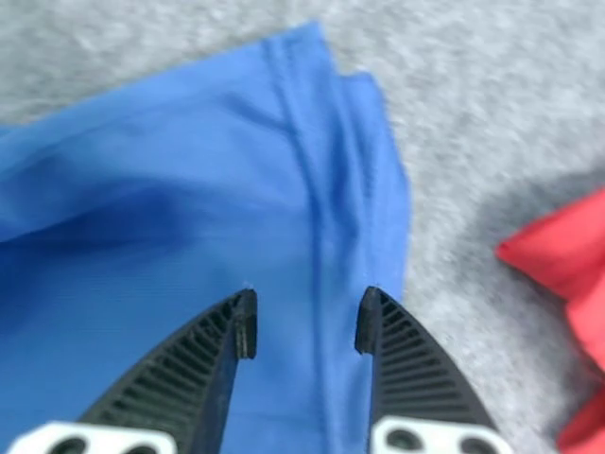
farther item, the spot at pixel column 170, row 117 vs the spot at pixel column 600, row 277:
the spot at pixel column 170, row 117
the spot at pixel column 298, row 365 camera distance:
6.2 inches
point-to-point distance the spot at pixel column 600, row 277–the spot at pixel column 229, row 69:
5.3 inches
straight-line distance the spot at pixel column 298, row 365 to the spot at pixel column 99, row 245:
3.4 inches
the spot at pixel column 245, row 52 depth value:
6.1 inches
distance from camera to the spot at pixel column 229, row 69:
6.1 inches
